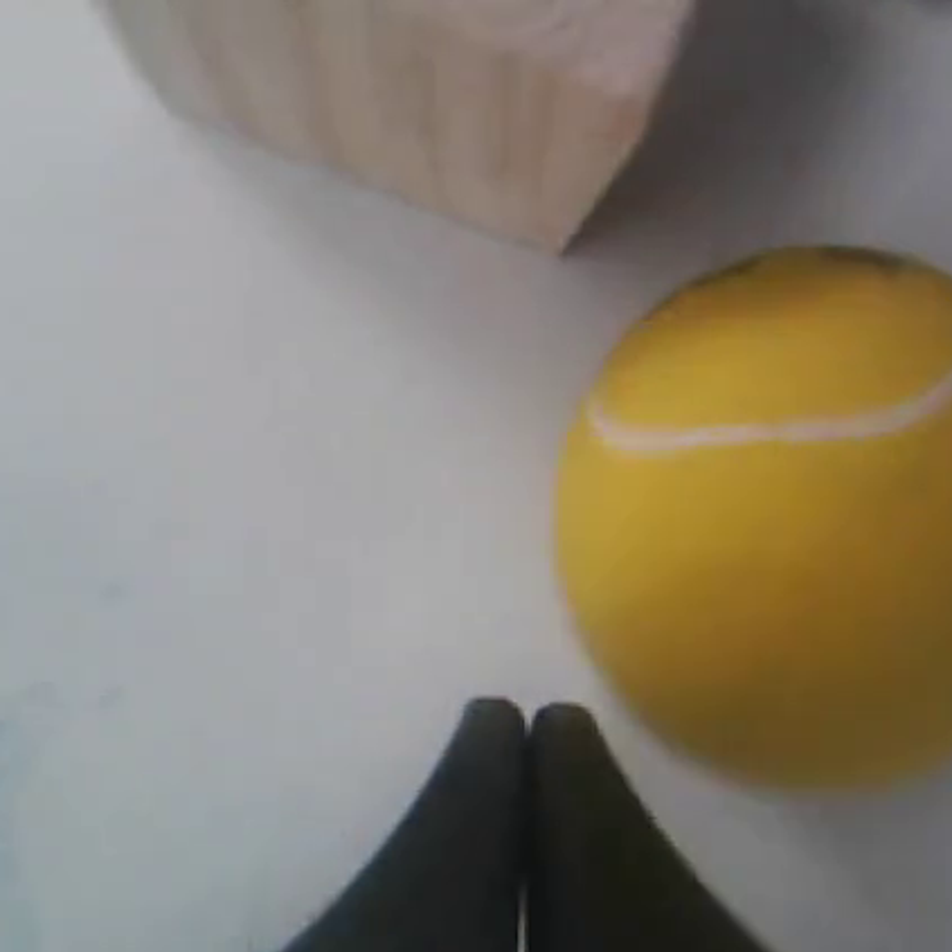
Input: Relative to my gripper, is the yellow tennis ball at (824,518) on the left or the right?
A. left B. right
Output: B
